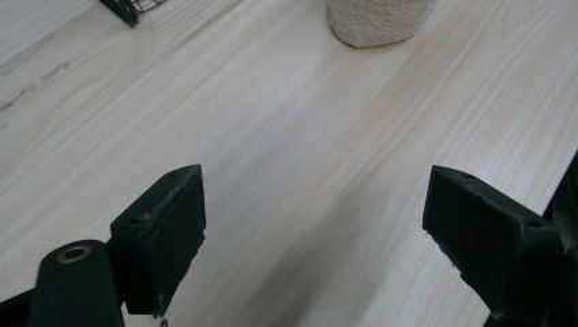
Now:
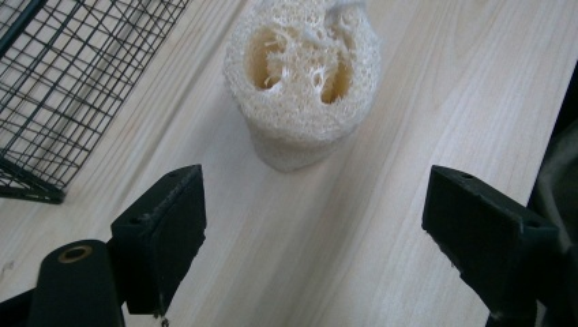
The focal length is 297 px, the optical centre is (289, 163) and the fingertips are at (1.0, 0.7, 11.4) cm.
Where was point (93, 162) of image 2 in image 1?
[173, 3]
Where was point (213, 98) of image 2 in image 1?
out of view
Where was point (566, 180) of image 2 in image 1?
out of view
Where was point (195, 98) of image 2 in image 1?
out of view
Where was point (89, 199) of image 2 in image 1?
[159, 31]
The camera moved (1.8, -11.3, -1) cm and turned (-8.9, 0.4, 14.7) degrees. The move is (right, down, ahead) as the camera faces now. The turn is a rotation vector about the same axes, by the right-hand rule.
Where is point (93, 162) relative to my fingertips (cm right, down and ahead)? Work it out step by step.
In image 1: (173, 3)
Lens distortion: small
Without the rotation = (173, 3) rotated by (8.9, -0.4, -14.7) degrees = (113, -22)
Shift in y = -22 − 162 = -184 px
Pixels from centre = -22 − 163 = -185 px
Depth = (focal length × move down − pixels from centre × move ahead) / shift = (297 × (-11.3) − (-185) × (-1)) / (-184) = (-3356.1 − 185) / (-184) = -3541.1 / (-184) = 19.2 cm
Right of the camera = (x − centre x) × depth / focal length = (93 − 289) × 19.2 / 297 = -12.7 cm
Down from the camera = (y − centre y) × depth / focal length = (162 − 163) × 19.2 / 297 = -0.1 cm
Offset = (right, down, depth) − fingertips = (-12.7, -0.1, 19.2) − (1.0, 0.7, 11.4) = (-13.7, -0.8, 7.8) cm
Between the fingers? no
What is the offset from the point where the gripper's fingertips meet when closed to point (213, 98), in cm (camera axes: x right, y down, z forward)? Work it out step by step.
In image 1: out of view, so can't triangulate
Depth ≈ 19.5 cm
Right of the camera = (x − centre x) × depth / focal length = (213 − 289) × 19.5 / 297 = -5.0 cm
Down from the camera = (y − centre y) × depth / focal length = (98 − 163) × 19.5 / 297 = -4.3 cm
Offset = (right, down, depth) − fingertips = (-5.0, -4.3, 19.5) − (1.0, 0.7, 11.4) = (-6.0, -5.0, 8.1) cm
Between the fingers? no
